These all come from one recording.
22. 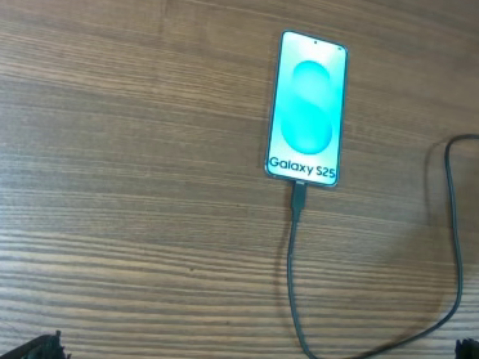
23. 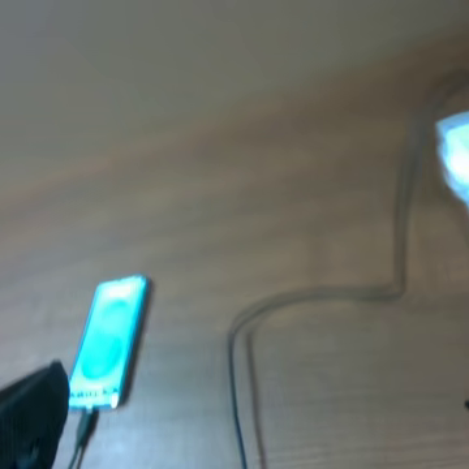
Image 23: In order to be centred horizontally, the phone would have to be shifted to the right.
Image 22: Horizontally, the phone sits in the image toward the right.
